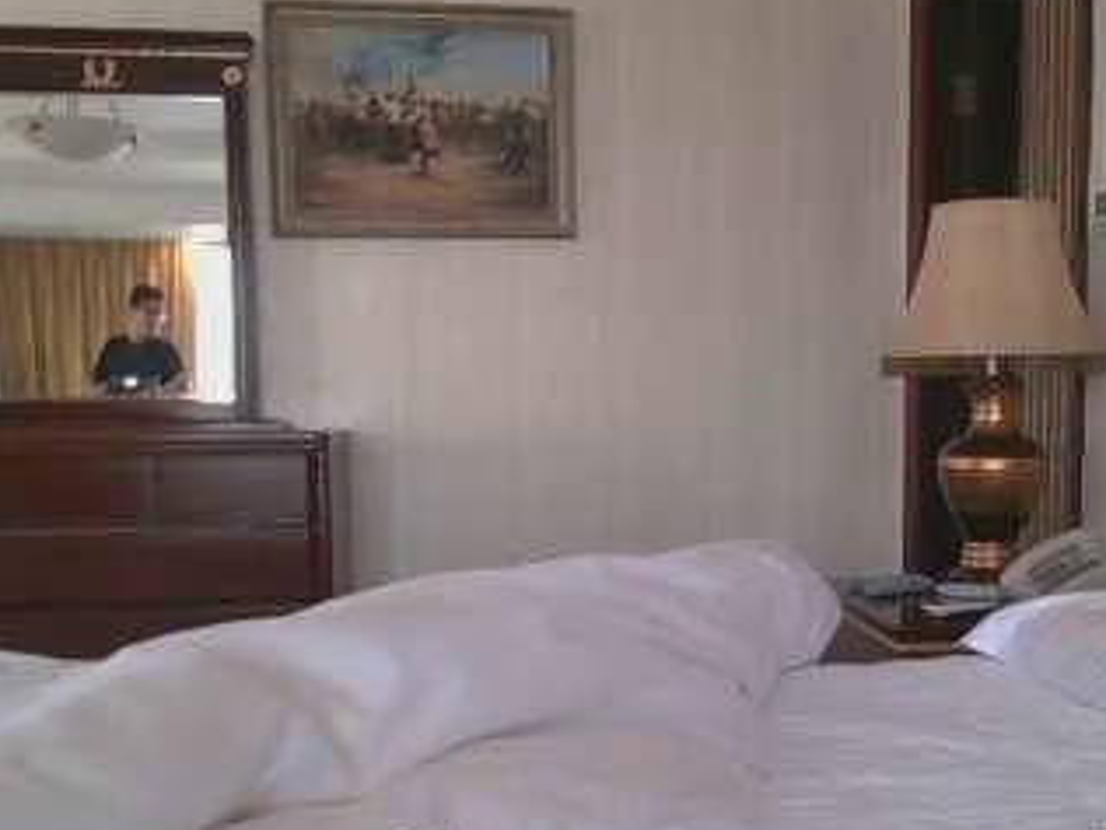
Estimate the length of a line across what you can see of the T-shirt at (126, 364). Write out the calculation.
Physical span ≈ 22.0 cm
Edges: (96, 364), (183, 364)
Apparent span = 183 − 96 = 87 px
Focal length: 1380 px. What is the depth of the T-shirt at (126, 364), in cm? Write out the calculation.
Depth = focal length × physical span ÷ apparent span = 1380 × 22.0 ÷ 87 = 349.0 cm
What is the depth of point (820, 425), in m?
3.888
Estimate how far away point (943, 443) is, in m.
3.784
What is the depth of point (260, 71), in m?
3.541
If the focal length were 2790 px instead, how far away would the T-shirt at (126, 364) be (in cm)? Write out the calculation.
Depth = focal length × physical span ÷ apparent span = 2790 × 22.0 ÷ 87 = 705.5 cm
